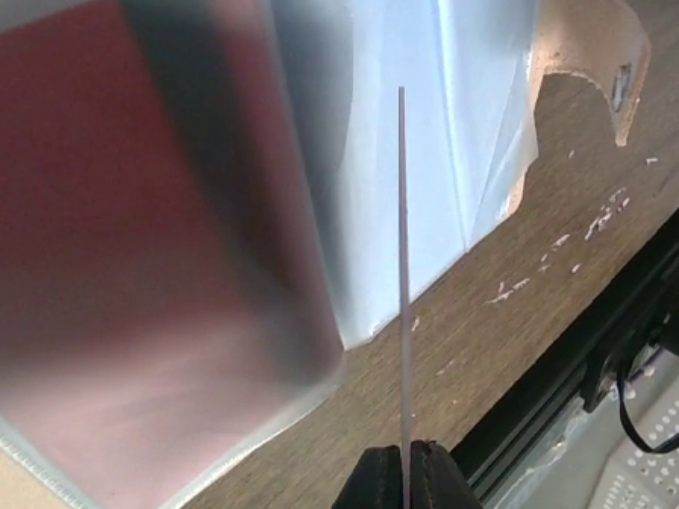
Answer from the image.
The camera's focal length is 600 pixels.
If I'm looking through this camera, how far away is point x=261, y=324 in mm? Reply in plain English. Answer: The depth is 113 mm.
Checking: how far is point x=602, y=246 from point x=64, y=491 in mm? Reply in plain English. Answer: Looks like 245 mm.
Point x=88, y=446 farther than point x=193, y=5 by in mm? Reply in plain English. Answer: 22 mm more distance.
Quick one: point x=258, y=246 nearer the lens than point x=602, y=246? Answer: Yep.
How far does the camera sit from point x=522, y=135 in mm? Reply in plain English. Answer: It's roughly 152 mm from the lens.
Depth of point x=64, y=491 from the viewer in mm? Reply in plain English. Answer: 100 mm, roughly.
